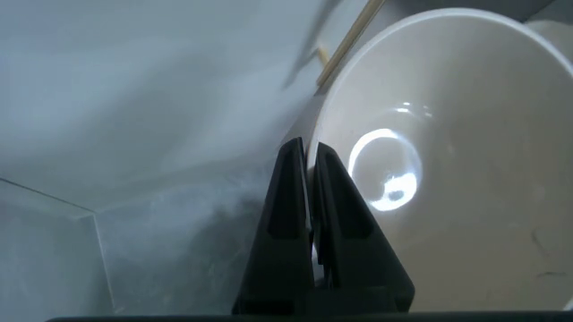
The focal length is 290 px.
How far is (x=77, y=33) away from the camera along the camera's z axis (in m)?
0.16

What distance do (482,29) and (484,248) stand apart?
0.11 m

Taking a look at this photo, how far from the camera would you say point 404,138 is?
174 millimetres

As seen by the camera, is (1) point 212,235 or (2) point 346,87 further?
(1) point 212,235

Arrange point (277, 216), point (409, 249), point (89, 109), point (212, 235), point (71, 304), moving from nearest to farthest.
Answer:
point (277, 216) → point (409, 249) → point (89, 109) → point (71, 304) → point (212, 235)

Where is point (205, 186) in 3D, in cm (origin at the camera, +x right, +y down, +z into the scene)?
(-21.8, 5.8, 78.4)

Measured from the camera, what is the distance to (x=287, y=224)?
8.3 cm

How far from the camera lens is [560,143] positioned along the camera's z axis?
147 millimetres

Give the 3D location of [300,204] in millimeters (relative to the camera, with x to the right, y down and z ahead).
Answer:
(4, 12, 89)

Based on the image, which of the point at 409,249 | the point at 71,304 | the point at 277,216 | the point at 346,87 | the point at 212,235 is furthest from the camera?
the point at 212,235

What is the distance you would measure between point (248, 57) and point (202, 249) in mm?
618

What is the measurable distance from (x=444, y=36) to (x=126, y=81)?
0.679 feet

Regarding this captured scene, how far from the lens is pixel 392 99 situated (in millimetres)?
160

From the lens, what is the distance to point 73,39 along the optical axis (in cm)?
16.1

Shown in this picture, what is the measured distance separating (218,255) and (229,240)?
48 millimetres

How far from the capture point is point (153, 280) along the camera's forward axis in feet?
2.29

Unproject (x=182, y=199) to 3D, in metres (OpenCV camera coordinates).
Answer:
(-0.271, 0.091, 0.755)

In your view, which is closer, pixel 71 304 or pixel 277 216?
pixel 277 216

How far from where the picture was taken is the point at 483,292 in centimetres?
14.4

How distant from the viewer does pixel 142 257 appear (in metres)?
0.70

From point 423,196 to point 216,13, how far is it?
0.564 ft

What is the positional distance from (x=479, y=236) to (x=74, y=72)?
264mm

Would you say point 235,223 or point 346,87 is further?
point 235,223
